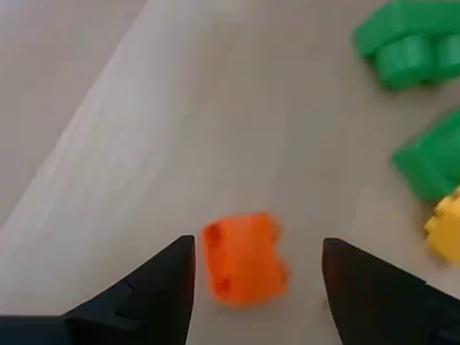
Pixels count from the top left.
Q1. what depth is the orange block at (x=248, y=270) at
Reply in plain English.
A1. The image puts the orange block at (x=248, y=270) at a depth of 12.8 centimetres.

Q2. In this image, is the orange block at (x=248, y=270) narrower than 1 centimetre? (Y/N)
A2. N

